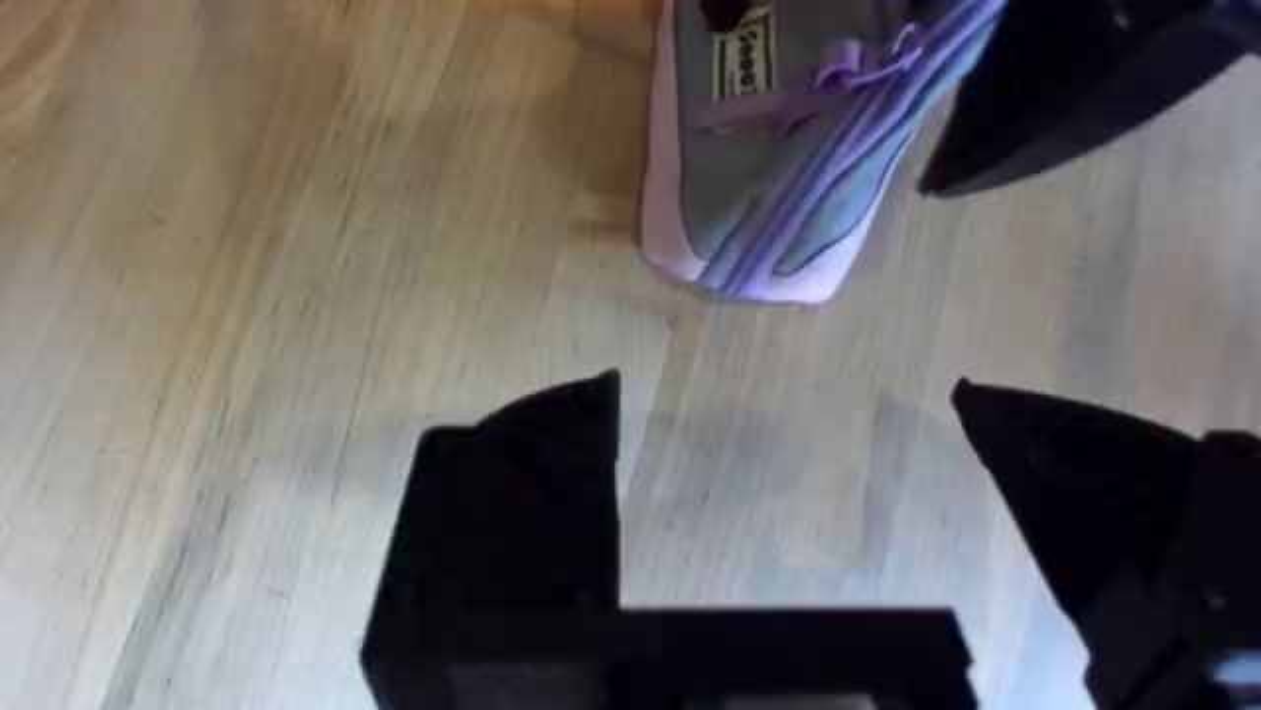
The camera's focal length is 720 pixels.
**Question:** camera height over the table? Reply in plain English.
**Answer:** The camera is at 24.6 cm.

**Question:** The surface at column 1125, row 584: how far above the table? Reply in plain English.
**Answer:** Its height is 11.2 cm.

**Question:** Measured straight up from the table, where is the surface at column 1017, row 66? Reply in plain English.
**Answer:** Its height is 12.8 cm.

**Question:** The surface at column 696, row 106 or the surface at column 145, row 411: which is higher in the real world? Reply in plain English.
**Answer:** The surface at column 696, row 106 is higher.

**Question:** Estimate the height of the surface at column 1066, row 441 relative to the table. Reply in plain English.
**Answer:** It's 8.3 cm up.

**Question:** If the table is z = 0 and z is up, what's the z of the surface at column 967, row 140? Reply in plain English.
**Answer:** It's 11.5 cm up.

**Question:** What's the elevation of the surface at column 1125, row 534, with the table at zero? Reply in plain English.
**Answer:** Its height is 11.0 cm.

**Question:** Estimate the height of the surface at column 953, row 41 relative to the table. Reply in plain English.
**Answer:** Its height is 9.1 cm.

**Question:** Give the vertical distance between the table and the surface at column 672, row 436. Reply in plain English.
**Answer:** Its height is 0.0 cm.

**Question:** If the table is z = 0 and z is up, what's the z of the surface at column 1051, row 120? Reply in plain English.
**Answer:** Its height is 13.1 cm.

